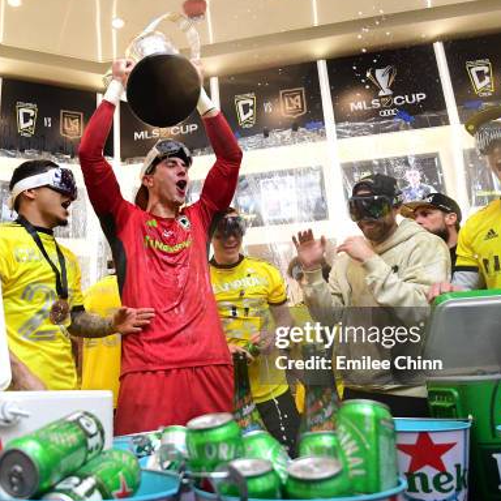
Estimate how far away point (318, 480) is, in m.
0.43
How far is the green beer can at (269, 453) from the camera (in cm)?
52.6
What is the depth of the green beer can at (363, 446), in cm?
47.5
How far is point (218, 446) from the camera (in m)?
0.49
